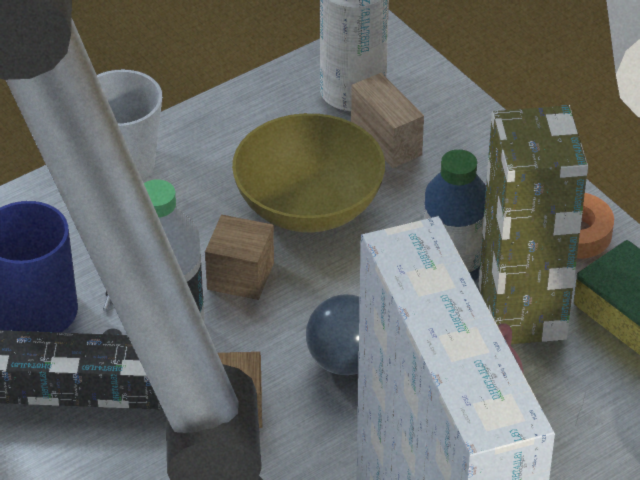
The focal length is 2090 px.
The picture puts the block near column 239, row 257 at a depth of 1.8 m.
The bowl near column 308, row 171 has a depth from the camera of 1.9 m.
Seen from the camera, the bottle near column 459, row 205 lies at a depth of 1.7 m.
